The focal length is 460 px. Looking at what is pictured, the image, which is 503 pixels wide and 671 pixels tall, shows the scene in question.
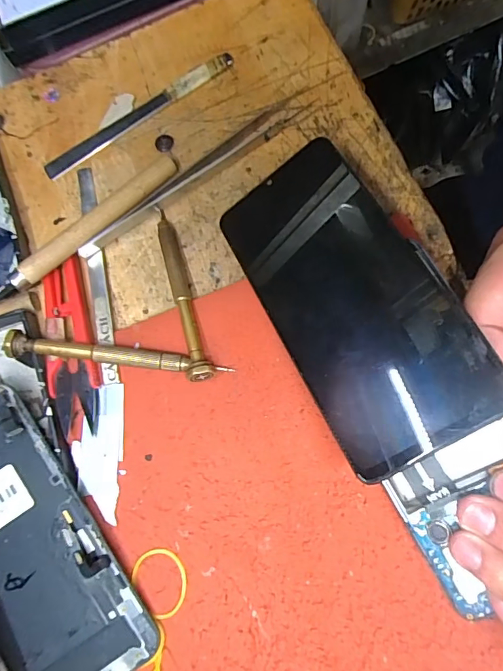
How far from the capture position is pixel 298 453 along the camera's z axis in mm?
221

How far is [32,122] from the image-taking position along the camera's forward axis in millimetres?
277

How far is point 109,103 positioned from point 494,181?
1.080 ft

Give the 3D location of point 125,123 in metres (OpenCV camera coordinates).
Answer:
(-0.075, -0.125, 0.271)

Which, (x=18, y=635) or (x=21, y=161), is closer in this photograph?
(x=18, y=635)

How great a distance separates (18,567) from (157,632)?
70 mm

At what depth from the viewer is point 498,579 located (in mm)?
175

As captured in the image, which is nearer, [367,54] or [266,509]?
[266,509]

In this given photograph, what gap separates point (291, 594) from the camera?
8.19 inches

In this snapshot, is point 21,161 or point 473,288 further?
point 21,161

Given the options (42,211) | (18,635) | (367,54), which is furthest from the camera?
(367,54)

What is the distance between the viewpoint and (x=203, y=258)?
0.251m

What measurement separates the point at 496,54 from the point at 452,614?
703 mm

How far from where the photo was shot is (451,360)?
0.183 m

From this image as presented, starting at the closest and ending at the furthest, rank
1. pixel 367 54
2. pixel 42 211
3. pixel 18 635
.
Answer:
pixel 18 635 → pixel 42 211 → pixel 367 54

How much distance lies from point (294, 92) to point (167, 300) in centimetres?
14.3

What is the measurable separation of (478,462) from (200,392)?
12.9 centimetres

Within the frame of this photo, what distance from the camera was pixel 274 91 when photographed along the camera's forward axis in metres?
0.269

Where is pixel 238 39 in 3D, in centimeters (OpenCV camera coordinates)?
(-0.8, -17.9, 27.7)

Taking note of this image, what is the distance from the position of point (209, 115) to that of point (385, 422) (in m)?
0.200

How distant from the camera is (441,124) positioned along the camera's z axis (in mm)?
738

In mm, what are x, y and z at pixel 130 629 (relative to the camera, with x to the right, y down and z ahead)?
(-54, 131, 204)

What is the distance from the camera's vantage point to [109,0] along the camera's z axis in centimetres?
29.7
